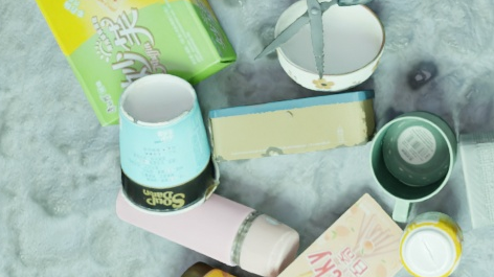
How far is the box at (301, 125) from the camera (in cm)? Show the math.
Opposite edges: (211, 135), (375, 115)
Physical size: about 17.5 cm
Size in the image = sqrt((375 - 211)^2 + (135 - 115)^2) = 165 px
Focal length: about 960 px
Distance from the camera = focal length * physical size / size in the image = 960 * 17.5 / 165 = 101.8 cm
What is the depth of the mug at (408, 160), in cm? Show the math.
Opposite edges: (407, 113), (406, 222)
Physical size: about 11.2 cm
Size in the image = sqrt((407 - 406)^2 + (222 - 113)^2) = 109 px
Distance from the camera = focal length * physical size / size in the image = 960 * 11.2 / 109 = 98.6 cm
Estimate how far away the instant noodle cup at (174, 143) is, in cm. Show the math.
Opposite edges: (167, 73), (167, 213)
Physical size: about 14.6 cm
Size in the image = 213 - 73 = 140 px
Distance from the camera = focal length * physical size / size in the image = 960 * 14.6 / 140 = 100.1 cm
